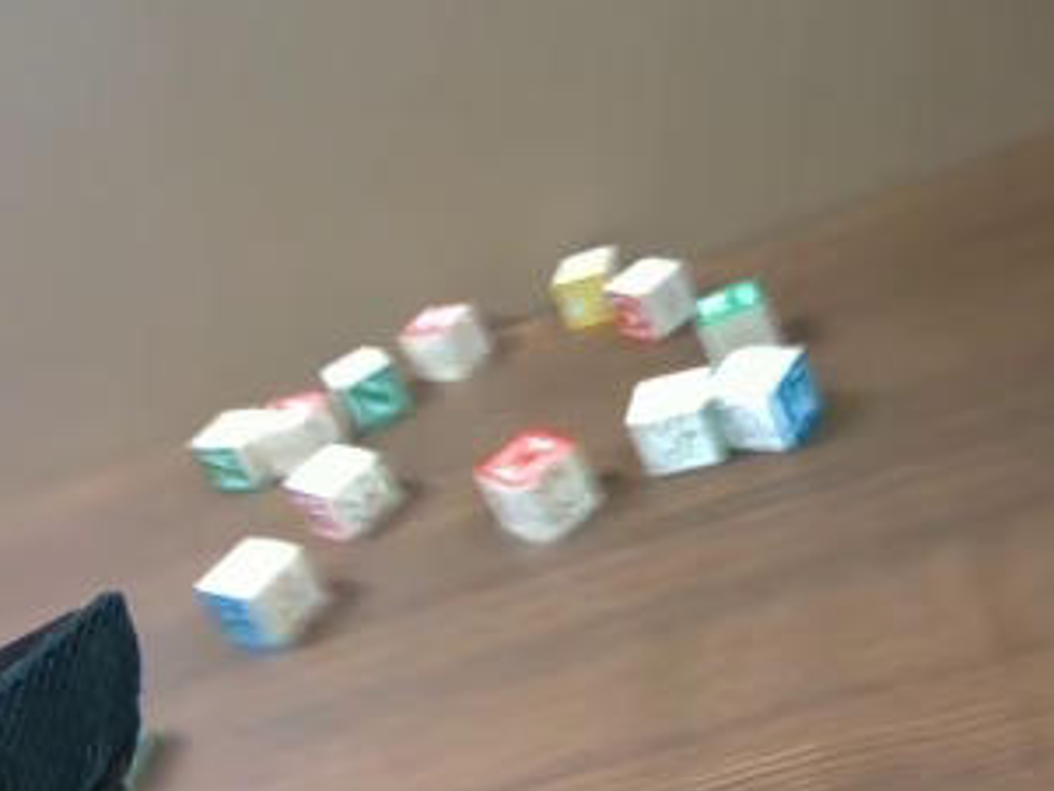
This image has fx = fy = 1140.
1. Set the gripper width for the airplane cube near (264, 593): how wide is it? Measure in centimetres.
4.2 cm
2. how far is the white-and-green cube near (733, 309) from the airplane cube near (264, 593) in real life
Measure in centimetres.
22.3 cm
